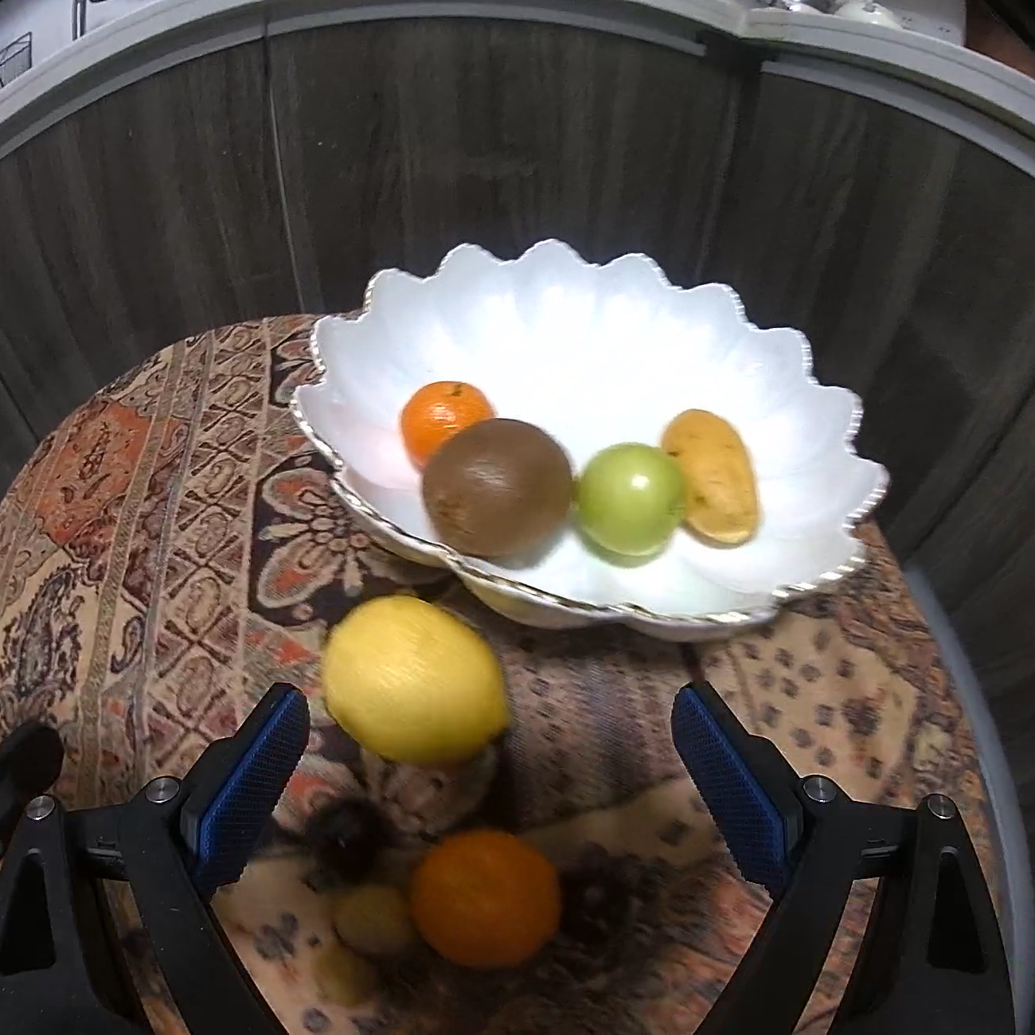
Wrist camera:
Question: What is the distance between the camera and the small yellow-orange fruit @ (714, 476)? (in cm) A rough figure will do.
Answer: 21 centimetres

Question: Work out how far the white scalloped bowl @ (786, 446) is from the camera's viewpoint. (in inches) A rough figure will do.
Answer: 9 inches

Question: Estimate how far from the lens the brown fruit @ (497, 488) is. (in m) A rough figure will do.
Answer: 0.18 metres

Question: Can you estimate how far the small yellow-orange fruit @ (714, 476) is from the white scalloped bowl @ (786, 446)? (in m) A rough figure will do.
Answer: 0.07 metres

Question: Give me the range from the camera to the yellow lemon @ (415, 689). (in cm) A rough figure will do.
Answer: 14 centimetres

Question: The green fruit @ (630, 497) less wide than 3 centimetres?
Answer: no

